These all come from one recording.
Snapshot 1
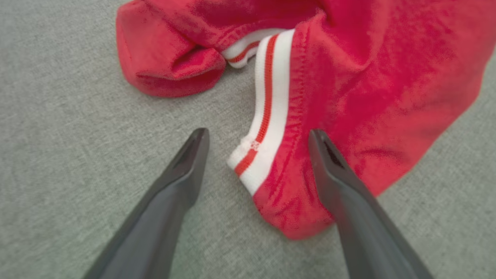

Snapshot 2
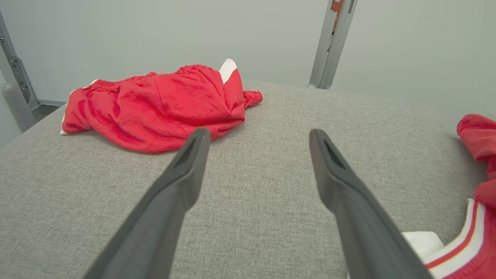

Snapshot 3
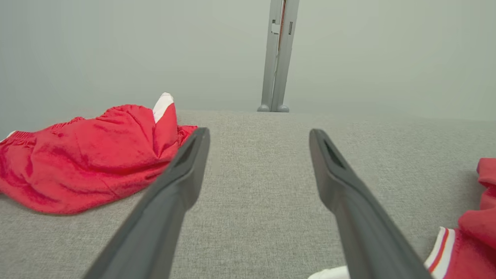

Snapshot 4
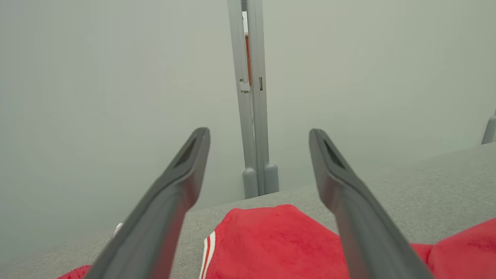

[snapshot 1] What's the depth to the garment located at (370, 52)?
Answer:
approx. 8.7 cm
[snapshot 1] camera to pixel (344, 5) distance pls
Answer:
approx. 9.6 cm
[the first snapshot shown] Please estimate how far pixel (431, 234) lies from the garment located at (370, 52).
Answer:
approx. 7.7 cm
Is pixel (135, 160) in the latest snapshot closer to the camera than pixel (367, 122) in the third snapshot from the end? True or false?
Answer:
false
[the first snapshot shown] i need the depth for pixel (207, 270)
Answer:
approx. 8.3 cm
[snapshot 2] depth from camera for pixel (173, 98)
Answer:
approx. 28.5 cm
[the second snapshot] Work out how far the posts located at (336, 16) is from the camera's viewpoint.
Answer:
approx. 64.0 cm
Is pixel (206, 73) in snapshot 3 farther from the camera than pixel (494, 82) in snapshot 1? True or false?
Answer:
true
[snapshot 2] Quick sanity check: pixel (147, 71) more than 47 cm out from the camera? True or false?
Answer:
true
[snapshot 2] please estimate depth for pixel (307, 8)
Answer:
approx. 63.1 cm
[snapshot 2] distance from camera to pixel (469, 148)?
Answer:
approx. 27.6 cm
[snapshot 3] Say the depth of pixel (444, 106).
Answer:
approx. 84.7 cm
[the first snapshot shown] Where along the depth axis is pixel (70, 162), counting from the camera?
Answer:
approx. 9.8 cm
